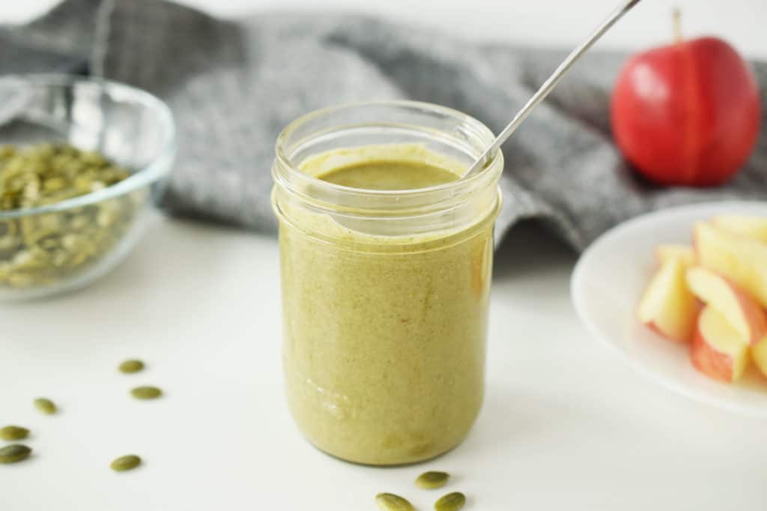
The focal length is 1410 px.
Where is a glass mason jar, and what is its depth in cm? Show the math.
Location: (386, 282)
Edges: (386, 101), (386, 464)
Apparent size = 464 - 101 = 363 px
Actual size ≈ 12.4 cm
Depth = focal length × actual size / apparent size = 1410 × 12.4 / 363 = 48.2 cm
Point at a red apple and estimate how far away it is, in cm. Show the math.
Location: (686, 112)
Edges: (620, 149), (753, 75)
Apparent size = √((753 - 620)² + (149 - 75)²) = 152 px
Actual size ≈ 6.9 cm
Depth = focal length × actual size / apparent size = 1410 × 6.9 / 152 = 64.0 cm
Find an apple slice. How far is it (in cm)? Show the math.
Location: (669, 303)
Edges: (666, 261), (672, 339)
Apparent size = √((672 - 666)² + (339 - 261)²) = 78 px
Actual size ≈ 3.1 cm
Depth = focal length × actual size / apparent size = 1410 × 3.1 / 78 = 56.0 cm
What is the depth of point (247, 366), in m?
0.562
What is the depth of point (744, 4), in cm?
80.7
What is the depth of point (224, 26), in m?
0.773
